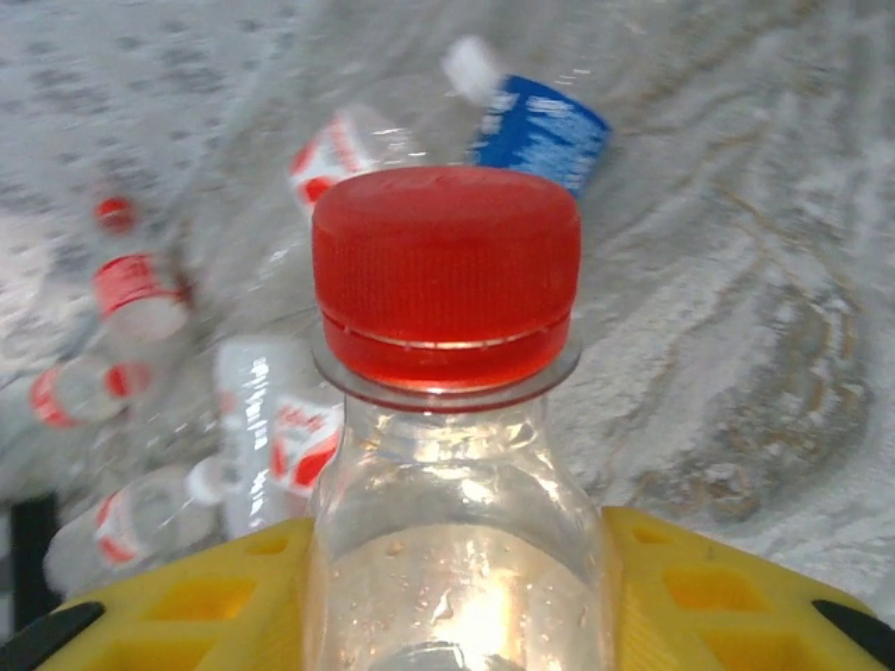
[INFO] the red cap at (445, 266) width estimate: 34 millimetres
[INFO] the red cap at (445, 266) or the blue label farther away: The blue label
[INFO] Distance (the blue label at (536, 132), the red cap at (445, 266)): 185 millimetres
